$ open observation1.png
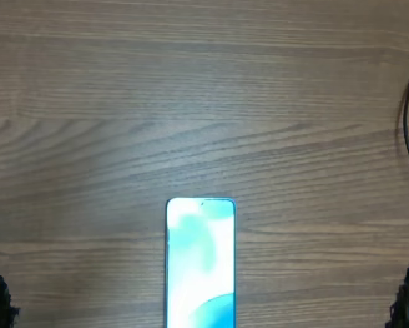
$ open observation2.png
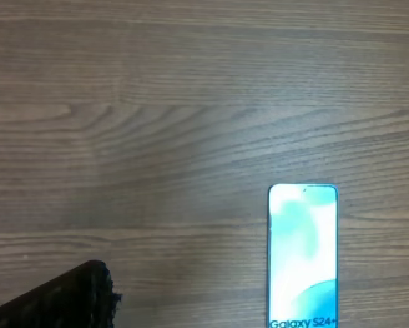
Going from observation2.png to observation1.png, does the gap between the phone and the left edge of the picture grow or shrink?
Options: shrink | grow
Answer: shrink
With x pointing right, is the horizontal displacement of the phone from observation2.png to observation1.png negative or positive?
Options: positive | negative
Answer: negative
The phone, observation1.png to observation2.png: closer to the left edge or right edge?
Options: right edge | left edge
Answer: right edge
